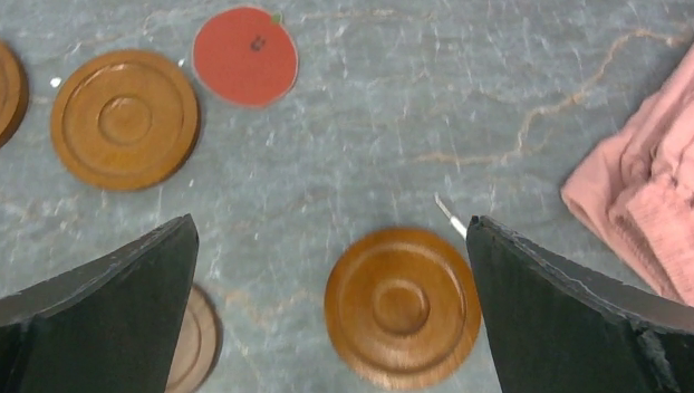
- Determine the distance from the spot at pixel (655, 35) to the spot at pixel (42, 20). Give it in millimetres. Digits only.
= 496
- dist the spot at pixel (316, 303) to the spot at pixel (568, 131), in millimetres? Digits only.
= 232
- What is the Euclidean distance between the spot at pixel (426, 297) and the spot at pixel (385, 175), in millimetres? Digits only.
= 92
- What's the distance to the spot at pixel (682, 38) from the camera position, in millimetres? Digits only.
= 391
- Is the spot at pixel (655, 35) less than 700 millimeters out from the lens?
= Yes.
- distance from camera to the spot at pixel (426, 297), in millimetres? Digits only.
= 343
